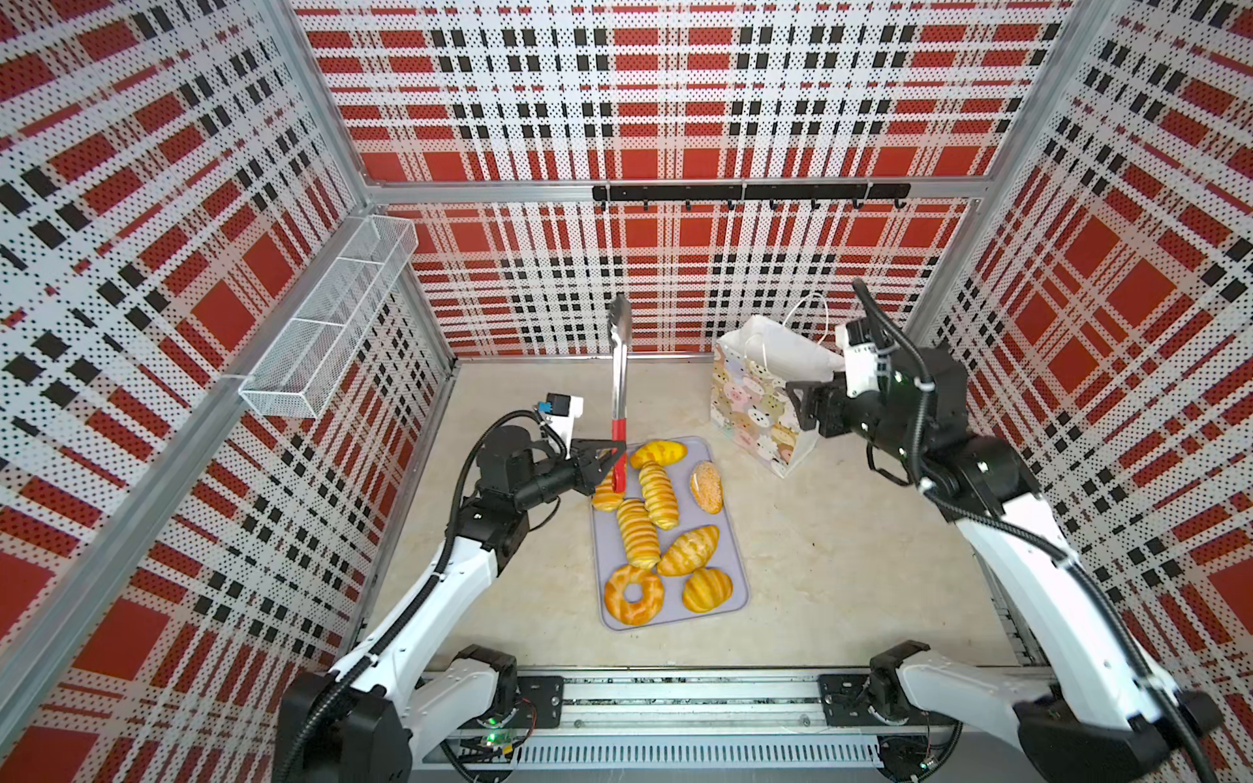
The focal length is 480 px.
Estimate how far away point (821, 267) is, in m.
1.082
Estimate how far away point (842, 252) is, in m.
1.046
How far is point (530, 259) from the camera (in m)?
1.059
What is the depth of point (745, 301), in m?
1.169
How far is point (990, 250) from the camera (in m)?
0.945
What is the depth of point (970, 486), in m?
0.434
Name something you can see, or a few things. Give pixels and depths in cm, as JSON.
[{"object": "yellow mottled bread", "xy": [660, 451], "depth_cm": 100.8}, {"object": "round sugared bun", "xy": [706, 484], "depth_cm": 94.1}, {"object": "ring doughnut bread", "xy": [650, 601], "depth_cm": 82.4}, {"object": "round striped bun", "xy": [705, 592], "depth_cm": 81.8}, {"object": "croissant shaped bread", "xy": [694, 549], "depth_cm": 86.1}]
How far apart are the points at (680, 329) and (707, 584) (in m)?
0.658
